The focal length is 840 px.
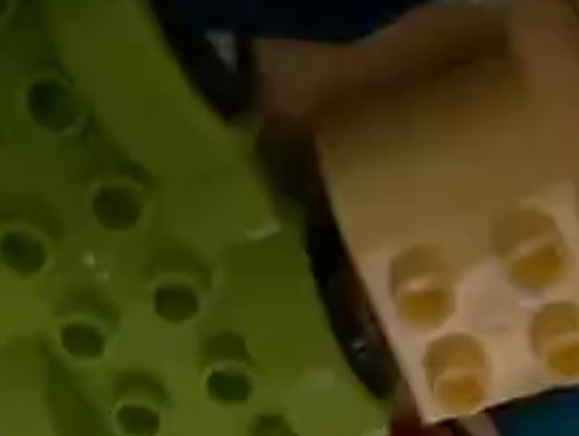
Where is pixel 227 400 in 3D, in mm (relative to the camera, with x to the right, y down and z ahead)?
(-9, 28, 127)

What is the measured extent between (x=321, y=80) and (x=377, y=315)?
0.036 meters

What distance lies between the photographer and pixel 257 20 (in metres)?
0.092

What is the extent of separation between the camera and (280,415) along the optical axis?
0.128 m

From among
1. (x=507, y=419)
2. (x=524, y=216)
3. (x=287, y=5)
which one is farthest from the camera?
(x=507, y=419)

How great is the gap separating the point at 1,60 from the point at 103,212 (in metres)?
0.024

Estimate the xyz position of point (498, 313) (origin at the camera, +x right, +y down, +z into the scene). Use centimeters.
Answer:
(3.0, 1.4, 12.0)

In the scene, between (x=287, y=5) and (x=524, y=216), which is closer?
(x=287, y=5)

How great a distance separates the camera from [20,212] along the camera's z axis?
0.114 m

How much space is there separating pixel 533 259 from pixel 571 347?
1.5 cm

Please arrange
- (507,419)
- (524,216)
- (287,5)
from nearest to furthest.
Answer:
(287,5) < (524,216) < (507,419)

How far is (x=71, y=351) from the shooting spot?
0.124m

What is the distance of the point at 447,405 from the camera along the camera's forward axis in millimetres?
126

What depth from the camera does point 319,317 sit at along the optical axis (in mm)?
116

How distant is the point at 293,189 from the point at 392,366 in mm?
31

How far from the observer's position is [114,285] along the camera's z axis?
118 mm

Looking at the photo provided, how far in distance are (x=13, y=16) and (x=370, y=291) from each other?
0.199ft

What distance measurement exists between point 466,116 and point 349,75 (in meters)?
0.019

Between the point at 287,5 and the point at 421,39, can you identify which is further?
the point at 421,39

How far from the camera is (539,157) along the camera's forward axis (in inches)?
4.51

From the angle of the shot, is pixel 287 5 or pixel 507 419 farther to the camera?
pixel 507 419

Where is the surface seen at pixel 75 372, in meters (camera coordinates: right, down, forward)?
(-0.032, 0.024, 0.127)

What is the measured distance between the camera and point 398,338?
12.3 cm
